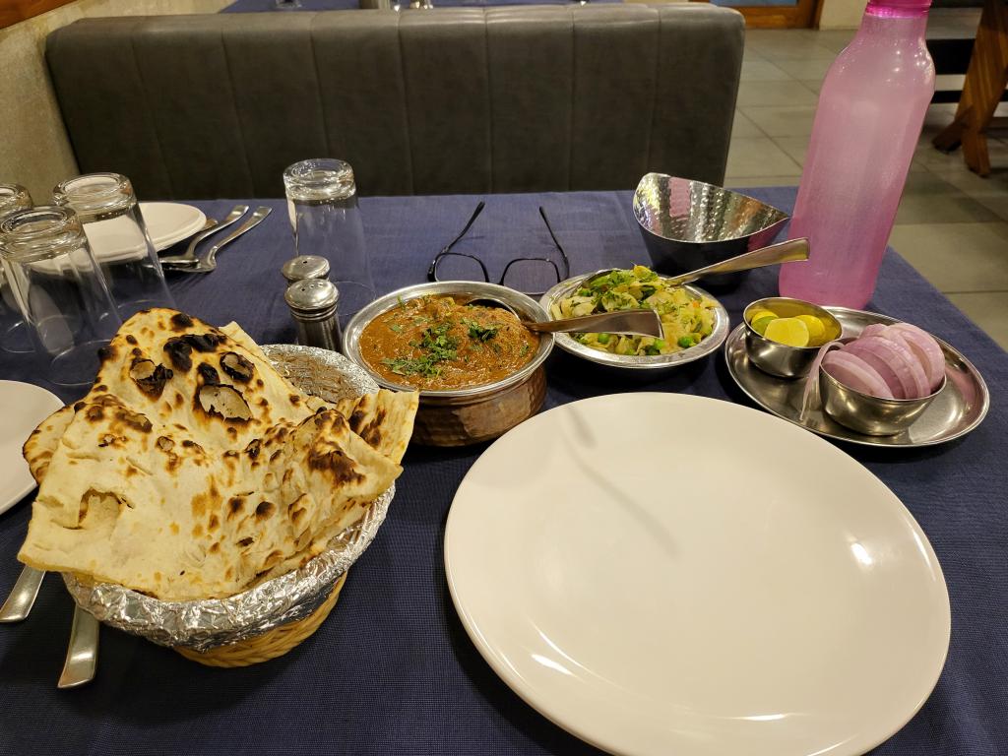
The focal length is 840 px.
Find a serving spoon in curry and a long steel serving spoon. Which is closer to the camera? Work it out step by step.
Serving spoon in curry: at (585, 322), depth ≈ 63.9 cm
Long steel serving spoon: at (737, 261), depth ≈ 74.3 cm
Comparison: 63.9 < 74.3
Answer: serving spoon in curry
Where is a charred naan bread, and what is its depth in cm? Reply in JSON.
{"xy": [200, 467], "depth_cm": 47.8}
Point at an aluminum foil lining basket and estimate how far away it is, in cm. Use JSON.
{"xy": [269, 593], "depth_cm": 43.4}
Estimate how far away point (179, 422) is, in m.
0.503
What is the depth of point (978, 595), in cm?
52.0
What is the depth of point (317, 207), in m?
0.789
